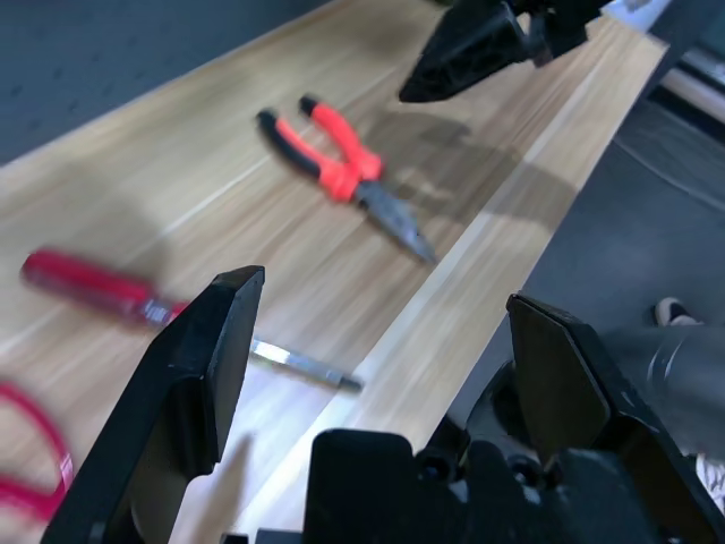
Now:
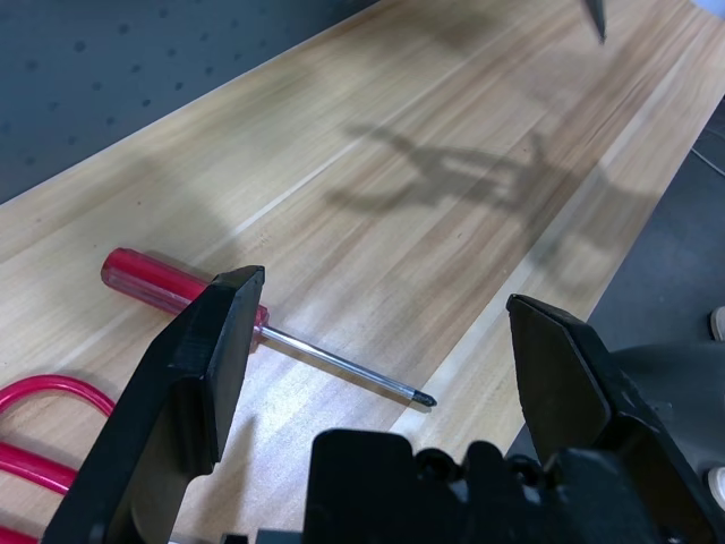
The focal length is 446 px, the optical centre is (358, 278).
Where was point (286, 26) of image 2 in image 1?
[217, 32]
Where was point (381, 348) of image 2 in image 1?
[311, 338]
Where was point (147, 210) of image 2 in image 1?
[75, 211]
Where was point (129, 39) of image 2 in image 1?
[48, 39]
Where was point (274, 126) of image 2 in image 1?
[207, 128]
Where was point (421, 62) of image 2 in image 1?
[354, 68]
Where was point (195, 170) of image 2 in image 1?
[125, 172]
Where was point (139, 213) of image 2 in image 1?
[66, 215]
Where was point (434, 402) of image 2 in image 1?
[361, 389]
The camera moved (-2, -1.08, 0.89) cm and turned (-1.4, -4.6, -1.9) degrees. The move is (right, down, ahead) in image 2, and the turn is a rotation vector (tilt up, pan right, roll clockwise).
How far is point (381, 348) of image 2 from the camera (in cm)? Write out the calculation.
Match in image 1: (311, 338)
Lens distortion: small
With the camera's turn undone = (311, 338) rotated by (1.4, 4.6, 1.9) degrees = (345, 326)
Parallax in x = 345 - 381 = -36 px
Pixels from centre = 345 - 358 = -13 px
Depth = (focal length * move right - pixels from centre * move ahead) / parallax = (446 * (-2) - (-13) * 0.89) / (-36) = (-892 - (-11.57)) / (-36) = -880.43 / (-36) = 24.5 cm
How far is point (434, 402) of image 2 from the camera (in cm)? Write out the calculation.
Match in image 1: (361, 389)
Lens distortion: small
With the camera's turn undone = (361, 389) rotated by (1.4, 4.6, 1.9) degrees = (393, 378)
Parallax in x = 393 - 434 = -41 px
Pixels from centre = 393 - 358 = 35 px
Depth = (focal length * move right - pixels from centre * move ahead) / parallax = (446 * (-2) - 35 * 0.89) / (-41) = (-892 - 31.15) / (-41) = -923.15 / (-41) = 22.5 cm
